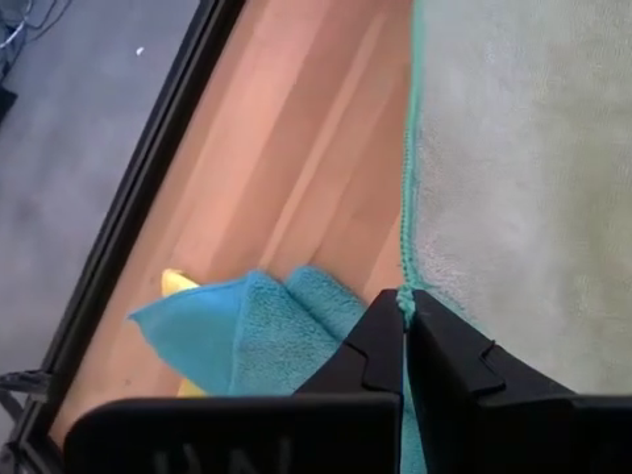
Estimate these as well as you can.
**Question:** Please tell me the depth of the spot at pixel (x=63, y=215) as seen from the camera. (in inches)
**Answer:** 77.6 in

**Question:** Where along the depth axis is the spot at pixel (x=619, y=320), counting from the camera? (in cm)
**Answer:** 22.1 cm

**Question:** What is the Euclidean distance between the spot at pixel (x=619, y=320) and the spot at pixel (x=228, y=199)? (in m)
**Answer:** 0.307 m

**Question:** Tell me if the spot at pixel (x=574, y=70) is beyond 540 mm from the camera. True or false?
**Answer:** false

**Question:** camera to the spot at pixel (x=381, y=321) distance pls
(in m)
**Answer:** 0.085 m

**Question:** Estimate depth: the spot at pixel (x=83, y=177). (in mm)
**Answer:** 1945 mm

